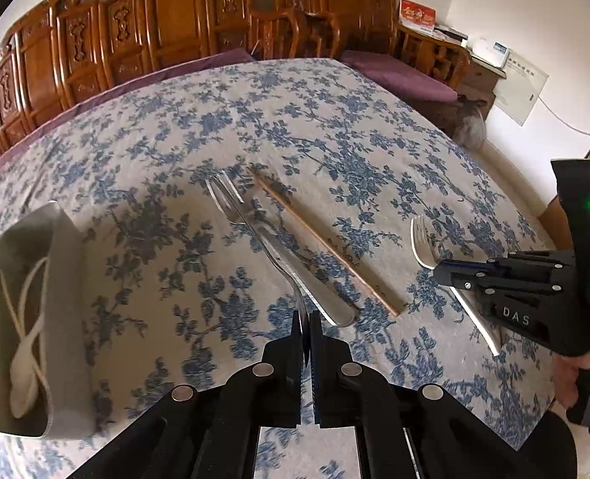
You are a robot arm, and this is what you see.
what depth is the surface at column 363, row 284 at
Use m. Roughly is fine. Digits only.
0.20

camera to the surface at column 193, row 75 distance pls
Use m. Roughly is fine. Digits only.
0.47

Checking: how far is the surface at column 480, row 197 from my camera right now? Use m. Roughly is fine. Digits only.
0.28

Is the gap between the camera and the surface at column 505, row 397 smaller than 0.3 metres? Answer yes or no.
yes

